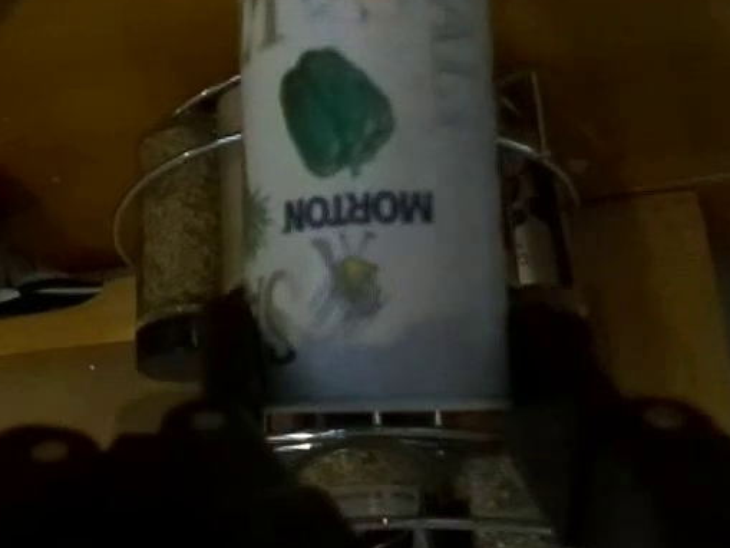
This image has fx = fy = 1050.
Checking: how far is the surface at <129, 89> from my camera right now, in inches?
Approximately 15.2 in.
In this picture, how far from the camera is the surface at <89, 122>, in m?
It's 0.406 m away.
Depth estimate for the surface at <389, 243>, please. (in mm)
Somewhere near 153 mm.
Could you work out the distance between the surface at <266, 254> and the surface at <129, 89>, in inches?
Best guess: 9.8 in.
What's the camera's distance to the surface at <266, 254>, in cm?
Its depth is about 15.9 cm.
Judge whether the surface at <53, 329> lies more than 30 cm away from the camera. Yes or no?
yes
